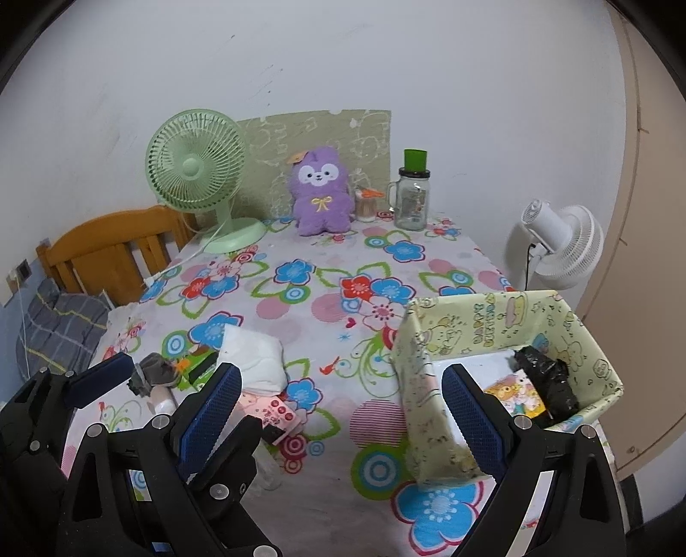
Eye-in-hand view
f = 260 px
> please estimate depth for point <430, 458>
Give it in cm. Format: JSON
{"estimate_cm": 15}
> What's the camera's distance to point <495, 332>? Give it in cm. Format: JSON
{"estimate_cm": 26}
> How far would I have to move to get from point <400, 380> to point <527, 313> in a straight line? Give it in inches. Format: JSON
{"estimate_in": 6}
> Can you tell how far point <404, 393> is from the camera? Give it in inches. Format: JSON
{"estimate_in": 9}
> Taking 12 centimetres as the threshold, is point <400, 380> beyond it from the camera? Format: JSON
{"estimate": true}
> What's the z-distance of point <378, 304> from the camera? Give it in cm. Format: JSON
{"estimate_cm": 38}
